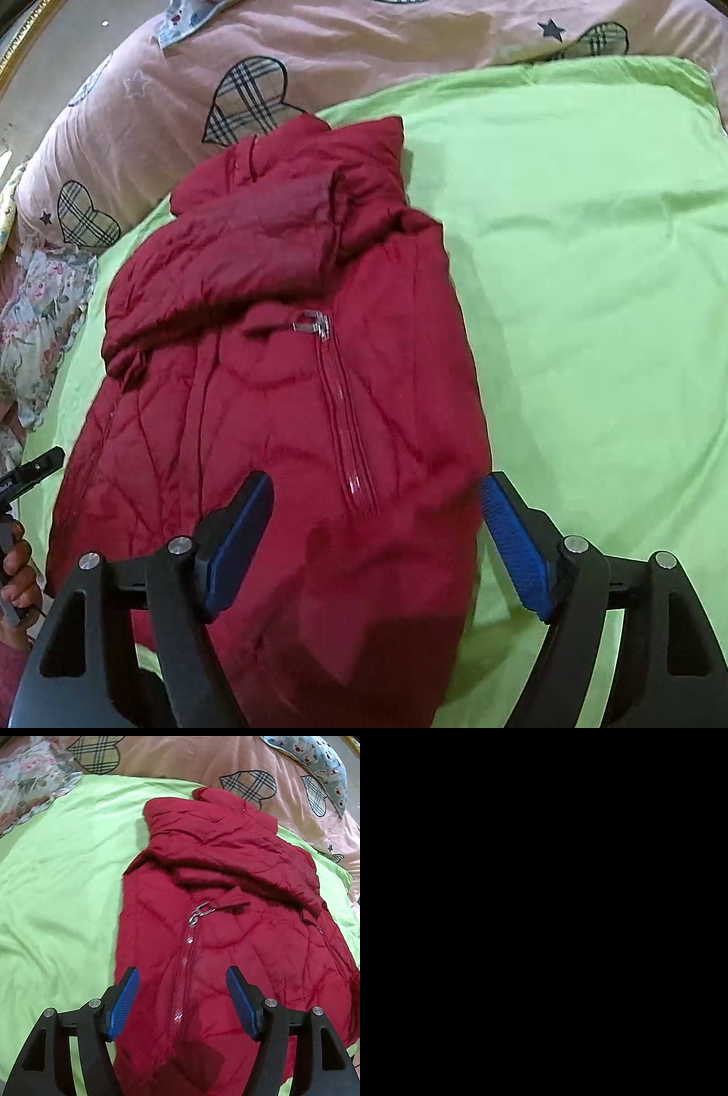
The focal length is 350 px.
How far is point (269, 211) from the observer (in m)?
0.29

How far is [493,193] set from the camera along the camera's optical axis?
27.5 cm

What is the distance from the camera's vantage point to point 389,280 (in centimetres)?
22.7

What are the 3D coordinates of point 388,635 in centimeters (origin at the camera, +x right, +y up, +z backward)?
(0.9, -11.6, -11.4)

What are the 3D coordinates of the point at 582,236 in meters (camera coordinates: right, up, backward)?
(0.168, 0.102, -0.216)

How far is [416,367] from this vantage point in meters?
0.18

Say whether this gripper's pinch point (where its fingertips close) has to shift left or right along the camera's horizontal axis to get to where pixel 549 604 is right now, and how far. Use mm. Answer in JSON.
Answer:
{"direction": "right", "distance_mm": 37}

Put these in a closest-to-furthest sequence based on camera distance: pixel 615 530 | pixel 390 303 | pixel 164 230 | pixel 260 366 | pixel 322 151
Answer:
pixel 615 530, pixel 390 303, pixel 260 366, pixel 322 151, pixel 164 230

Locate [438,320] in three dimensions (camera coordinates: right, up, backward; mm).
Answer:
(41, 25, -188)

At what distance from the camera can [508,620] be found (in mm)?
127

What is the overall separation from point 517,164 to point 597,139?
12.0 centimetres

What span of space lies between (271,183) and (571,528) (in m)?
0.38

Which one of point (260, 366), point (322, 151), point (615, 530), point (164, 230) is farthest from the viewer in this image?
point (164, 230)

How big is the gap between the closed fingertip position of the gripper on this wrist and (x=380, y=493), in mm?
39

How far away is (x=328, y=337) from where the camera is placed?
24.2 cm

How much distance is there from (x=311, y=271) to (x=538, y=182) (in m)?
0.22

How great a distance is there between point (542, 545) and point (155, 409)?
13.51 inches

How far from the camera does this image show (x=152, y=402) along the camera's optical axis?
1.003 ft

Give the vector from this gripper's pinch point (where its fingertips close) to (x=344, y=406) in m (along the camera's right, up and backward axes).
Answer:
(-0.016, 0.019, -0.073)

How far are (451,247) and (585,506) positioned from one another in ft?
0.71

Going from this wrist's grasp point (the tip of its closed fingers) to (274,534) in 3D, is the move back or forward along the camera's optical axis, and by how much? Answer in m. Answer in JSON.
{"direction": "forward", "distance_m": 0.045}

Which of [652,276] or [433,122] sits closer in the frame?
[652,276]

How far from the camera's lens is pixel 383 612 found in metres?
0.12

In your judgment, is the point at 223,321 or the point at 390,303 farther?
the point at 223,321

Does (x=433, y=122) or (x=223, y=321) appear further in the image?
(x=433, y=122)

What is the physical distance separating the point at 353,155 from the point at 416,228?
0.12m

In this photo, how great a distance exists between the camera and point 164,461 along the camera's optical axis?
0.882ft
